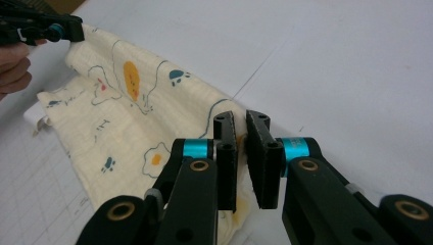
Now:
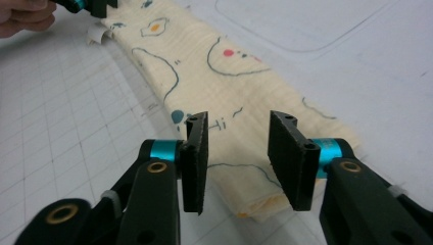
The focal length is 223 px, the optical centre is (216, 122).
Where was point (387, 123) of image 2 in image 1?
hidden
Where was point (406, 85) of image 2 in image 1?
hidden
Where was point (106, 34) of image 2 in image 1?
[44, 120]
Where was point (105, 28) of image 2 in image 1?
[41, 119]
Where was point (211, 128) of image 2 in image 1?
hidden
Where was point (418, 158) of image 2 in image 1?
hidden
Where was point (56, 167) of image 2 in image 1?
out of view
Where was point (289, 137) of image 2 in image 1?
on the gripper
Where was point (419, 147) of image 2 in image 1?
hidden
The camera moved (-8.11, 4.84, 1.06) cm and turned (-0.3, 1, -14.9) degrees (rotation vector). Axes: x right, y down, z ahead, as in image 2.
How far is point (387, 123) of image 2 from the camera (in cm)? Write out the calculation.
Same point in image 1: hidden, so can't triangulate
Depth ≈ 12.5 cm
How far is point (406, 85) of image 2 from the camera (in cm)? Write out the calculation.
Same point in image 1: hidden, so can't triangulate
Depth ≈ 13.5 cm
